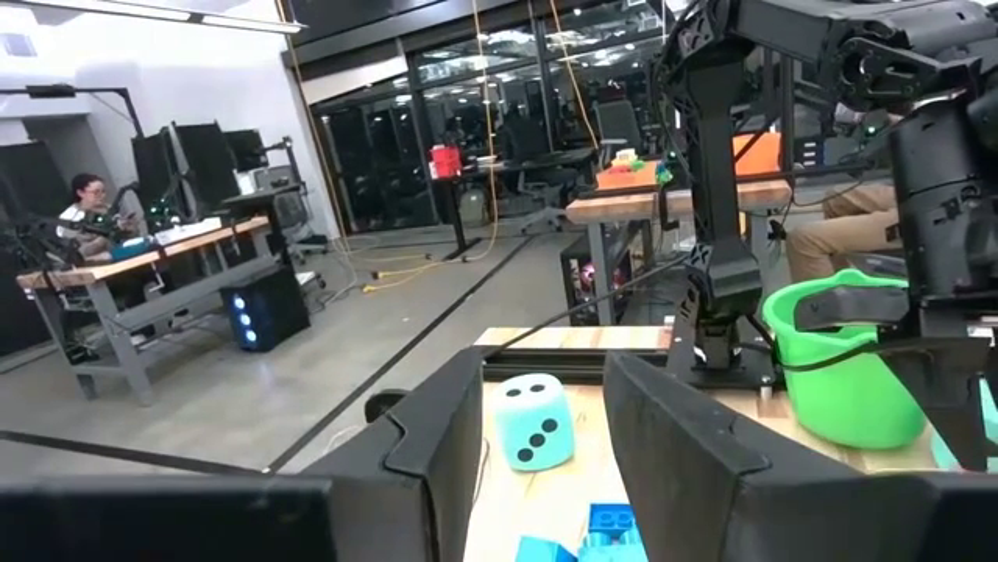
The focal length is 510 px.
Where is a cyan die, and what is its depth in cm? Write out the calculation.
Position in the image: (534, 420)
Opposite edges: (526, 376), (542, 470)
Apparent span = √((542 − 526)² + (470 − 376)²) = 95 px
Real span ≈ 10.4 cm
Distance = focal length × real span / apparent span = 510 × 10.4 / 95 = 55.8 cm
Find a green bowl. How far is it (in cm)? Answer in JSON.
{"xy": [852, 366], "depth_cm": 45.0}
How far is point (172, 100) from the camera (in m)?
4.100
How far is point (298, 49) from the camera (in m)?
5.168
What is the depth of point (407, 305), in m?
3.962
